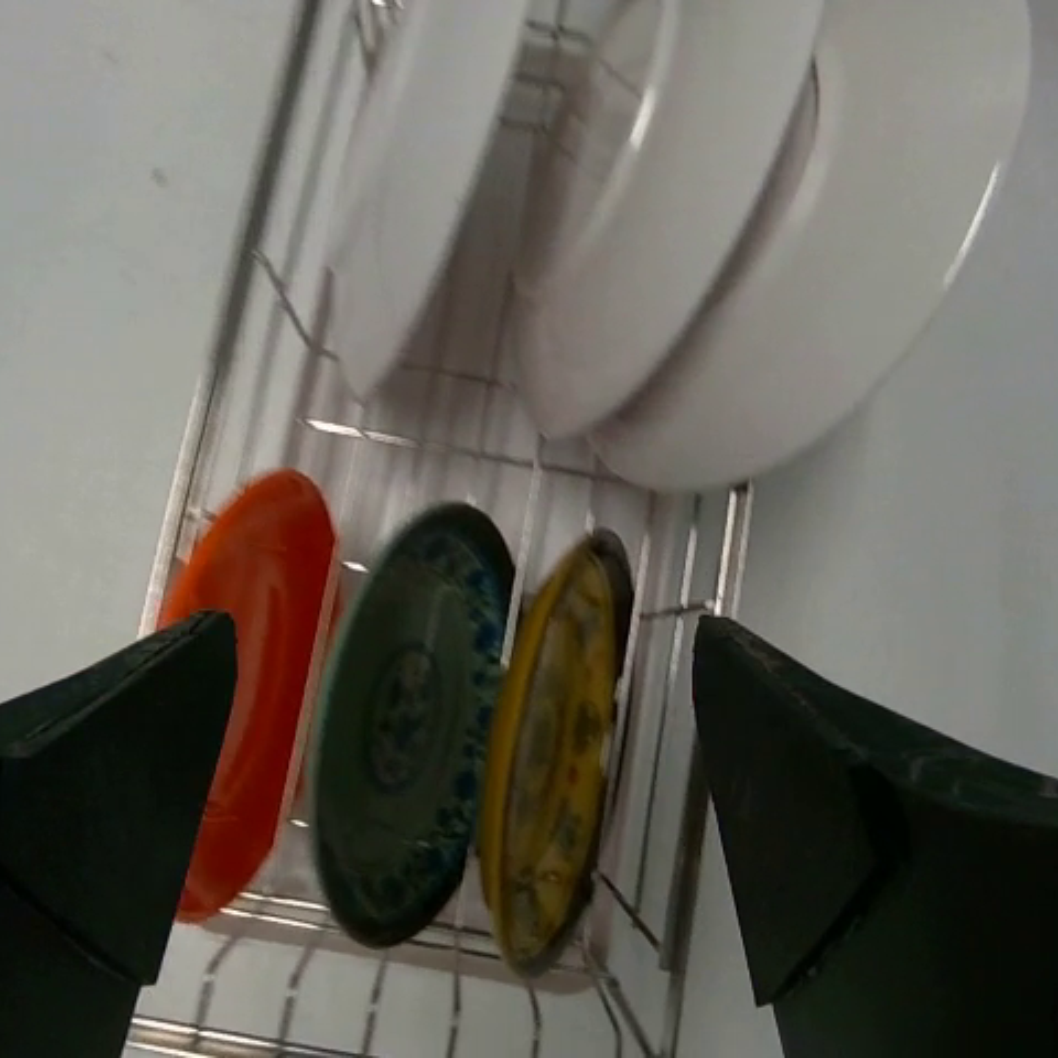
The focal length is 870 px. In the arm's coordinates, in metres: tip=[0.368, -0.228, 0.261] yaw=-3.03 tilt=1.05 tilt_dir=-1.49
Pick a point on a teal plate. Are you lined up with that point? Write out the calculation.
Teal plate: pixel (411, 682)
Going straight down, the gripper lands at: (455, 661)
Gap right in the image ≈ -0.015 m
Gap up in the image ≈ -0.008 m
Image right, in the arm's axes = (cos(yaw), sin(yaw)) = (cos(-3.03), sin(-3.03)) = (-0.994, -0.111)
Image up, in the arm's axes = (-sin(yaw), cos(yaw)) = (0.111, -0.994)
Move = gap right * image right + gap up * image up = -0.015 * (-0.994, -0.111) + (-0.008) * (0.111, -0.994) = (0.014, 0.010) m
New position = tip + move = (0.368, -0.228) + (0.014, 0.010) = (0.382, -0.218) m
Length of the move = sqrt(0.014^2 + 0.010^2) = 0.017 m
Lined up (within 0.02 m)? 0.017 < 0.02, so yes
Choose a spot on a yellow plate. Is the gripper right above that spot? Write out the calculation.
Yellow plate: pixel (547, 750)
Going straight down, the gripper lands at: (455, 661)
Gap right in the image ≈ 0.035 m
Gap up in the image ≈ -0.033 m
Image right, in the arm's axes = (cos(yaw), sin(yaw)) = (cos(-3.03), sin(-3.03)) = (-0.994, -0.111)
Image up, in the arm's axes = (-sin(yaw), cos(yaw)) = (0.111, -0.994)
Move = gap right * image right + gap up * image up = 0.035 * (-0.994, -0.111) + (-0.033) * (0.111, -0.994) = (-0.038, 0.029) m
New position = tip + move = (0.368, -0.228) + (-0.038, 0.029) = (0.330, -0.199) m
Length of the move = sqrt((-0.038)^2 + 0.029^2) = 0.048 m
Lined up (within 0.02 m)? 0.048 >= 0.02, so no
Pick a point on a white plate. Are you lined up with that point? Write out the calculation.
White plate: pixel (847, 263)
Going straight down, the gripper lands at: (455, 661)
Gap right in the image ≈ 0.106 m
Gap up in the image ≈ 0.105 m
Image right, in the arm's axes = (cos(yaw), sin(yaw)) = (cos(-3.03), sin(-3.03)) = (-0.994, -0.111)
Image up, in the arm's axes = (-sin(yaw), cos(yaw)) = (0.111, -0.994)
Move = gap right * image right + gap up * image up = 0.106 * (-0.994, -0.111) + 0.105 * (0.111, -0.994) = (-0.094, -0.116) m
New position = tip + move = (0.368, -0.228) + (-0.094, -0.116) = (0.274, -0.344) m
Length of the move = sqrt((-0.094)^2 + (-0.116)^2) = 0.149 m
Lined up (within 0.02 m)? 0.149 >= 0.02, so no
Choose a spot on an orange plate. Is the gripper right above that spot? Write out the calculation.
Orange plate: pixel (258, 567)
Going straight down, the gripper lands at: (455, 661)
Gap right in the image ≈ -0.064 m
Gap up in the image ≈ 0.028 m
Image right, in the arm's axes = (cos(yaw), sin(yaw)) = (cos(-3.03), sin(-3.03)) = (-0.994, -0.111)
Image up, in the arm's axes = (-sin(yaw), cos(yaw)) = (0.111, -0.994)
Move = gap right * image right + gap up * image up = -0.064 * (-0.994, -0.111) + 0.028 * (0.111, -0.994) = (0.067, -0.021) m
New position = tip + move = (0.368, -0.228) + (0.067, -0.021) = (0.435, -0.249) m
Length of the move = sqrt(0.067^2 + (-0.021)^2) = 0.070 m
Lined up (within 0.02 m)? 0.070 >= 0.02, so no
